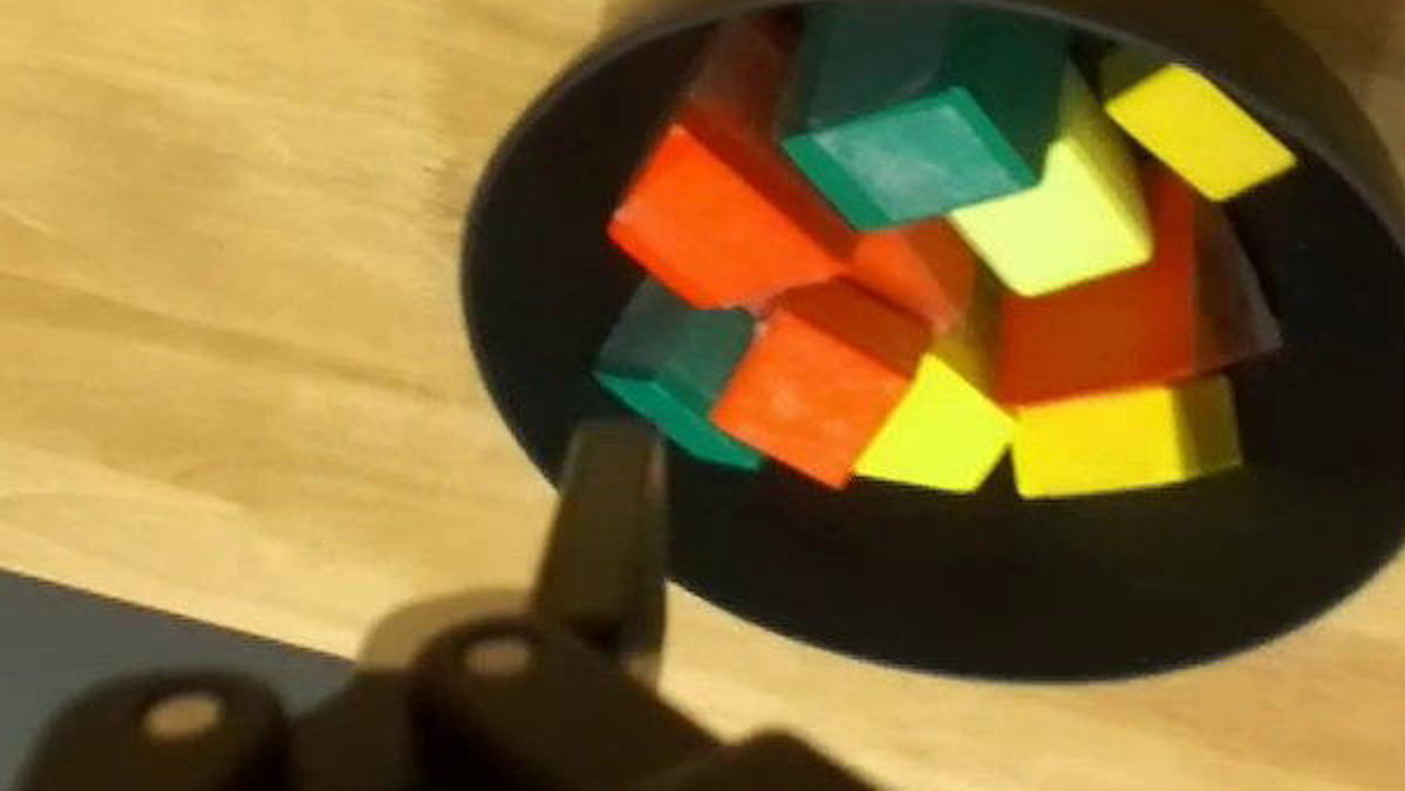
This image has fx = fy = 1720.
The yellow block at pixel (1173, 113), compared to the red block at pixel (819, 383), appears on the right side in the image.
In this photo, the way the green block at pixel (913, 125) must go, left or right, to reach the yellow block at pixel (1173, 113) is right.
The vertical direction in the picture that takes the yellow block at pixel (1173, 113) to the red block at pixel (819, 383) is down.
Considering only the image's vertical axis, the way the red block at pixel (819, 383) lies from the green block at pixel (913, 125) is down.
